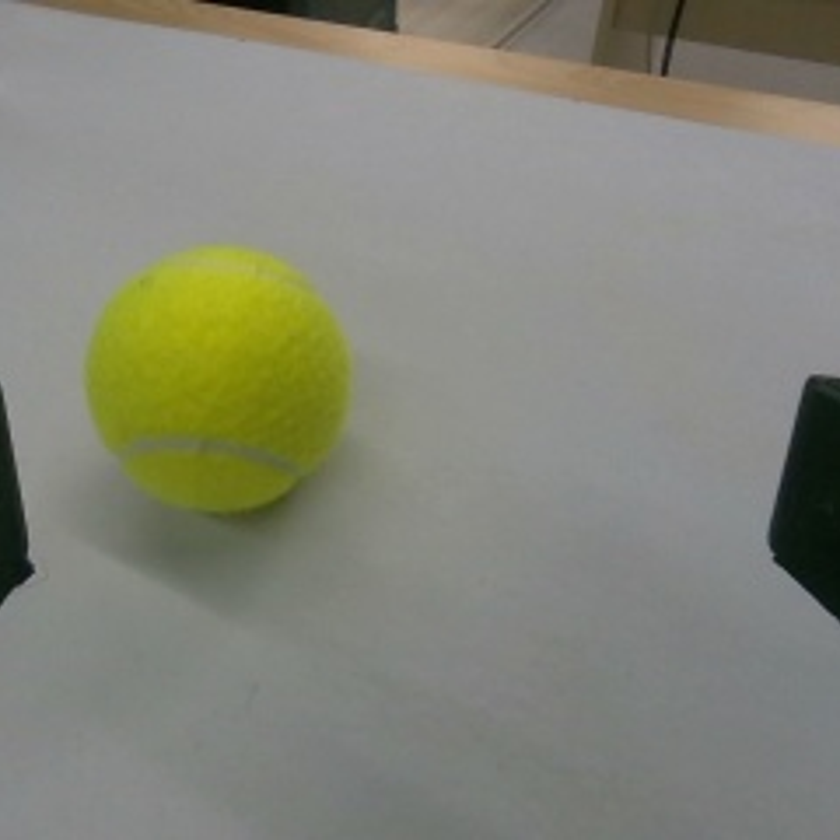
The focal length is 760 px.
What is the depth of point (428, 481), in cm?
21.3
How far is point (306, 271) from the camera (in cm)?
28.6
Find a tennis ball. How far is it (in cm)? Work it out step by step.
Position in the image: (215, 358)
Edges: (140, 274), (295, 481)
Apparent size = sqrt((295 - 140)**2 + (481 - 274)**2) = 259 px
Physical size ~ 6.1 cm
Distance from the camera = focal length * physical size / apparent size = 760 * 6.1 / 259 = 17.9 cm
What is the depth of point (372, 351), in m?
0.253
